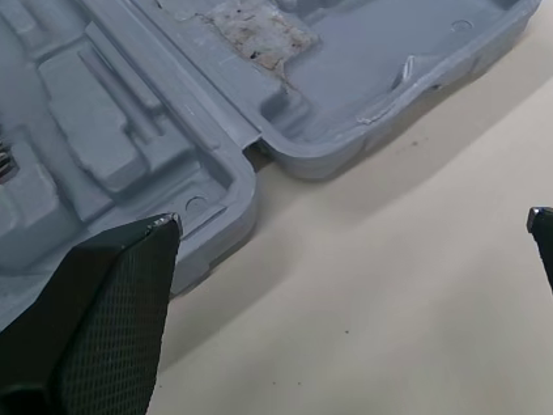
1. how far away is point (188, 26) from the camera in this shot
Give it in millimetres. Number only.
202
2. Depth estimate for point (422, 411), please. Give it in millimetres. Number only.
143
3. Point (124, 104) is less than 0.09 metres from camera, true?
no
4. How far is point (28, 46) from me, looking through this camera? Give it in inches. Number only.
8.8
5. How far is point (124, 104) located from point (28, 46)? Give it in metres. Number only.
0.065
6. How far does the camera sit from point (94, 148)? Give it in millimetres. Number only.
180
